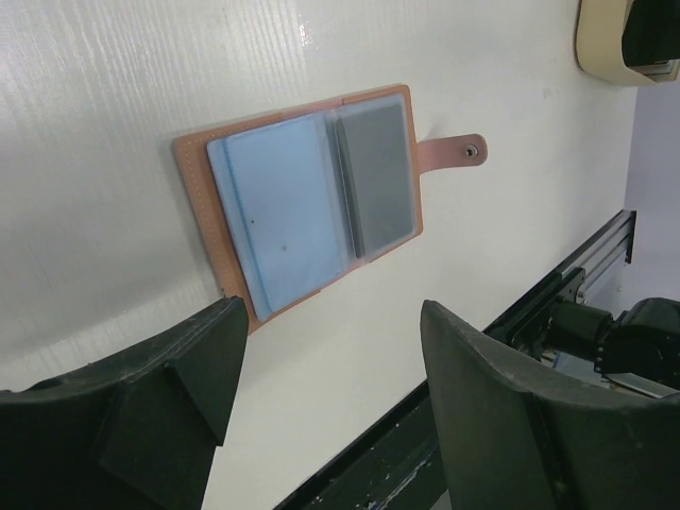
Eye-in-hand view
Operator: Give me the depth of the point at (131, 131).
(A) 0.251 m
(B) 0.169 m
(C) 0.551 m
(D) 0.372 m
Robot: B
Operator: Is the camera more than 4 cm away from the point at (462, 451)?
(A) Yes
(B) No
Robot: A
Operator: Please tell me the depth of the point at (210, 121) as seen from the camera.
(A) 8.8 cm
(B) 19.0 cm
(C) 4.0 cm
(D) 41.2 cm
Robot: B
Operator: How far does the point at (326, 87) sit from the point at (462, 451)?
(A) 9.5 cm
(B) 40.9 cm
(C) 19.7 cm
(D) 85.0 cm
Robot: C
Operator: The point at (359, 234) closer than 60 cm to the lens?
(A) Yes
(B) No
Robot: A
